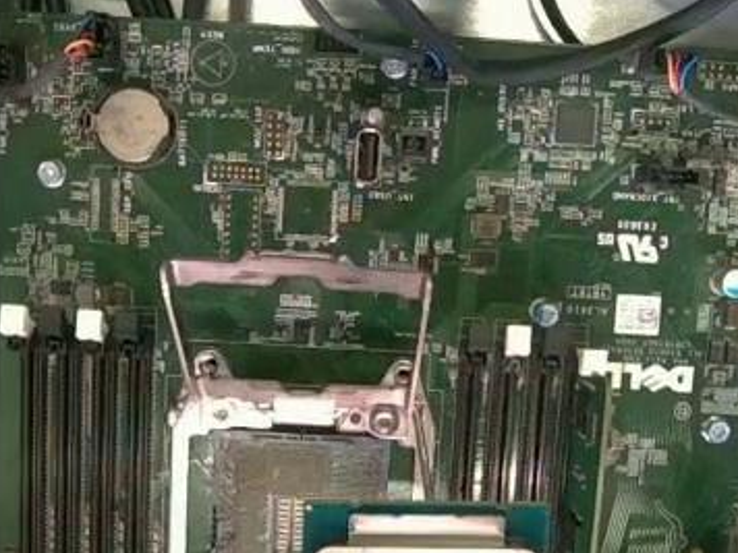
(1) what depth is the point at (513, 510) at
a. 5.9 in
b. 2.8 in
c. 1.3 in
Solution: a.
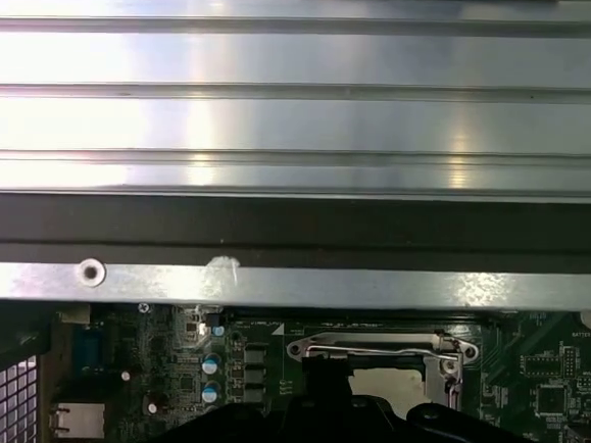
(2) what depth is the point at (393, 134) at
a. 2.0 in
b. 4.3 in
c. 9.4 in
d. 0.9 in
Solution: c.
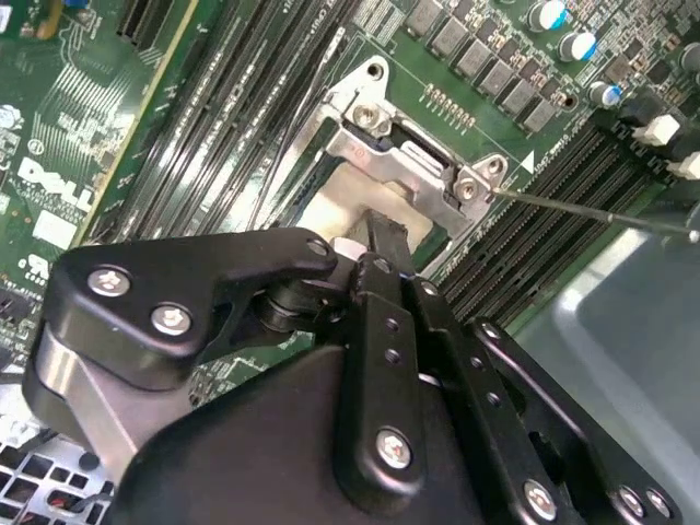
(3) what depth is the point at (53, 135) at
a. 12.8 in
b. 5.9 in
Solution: b.
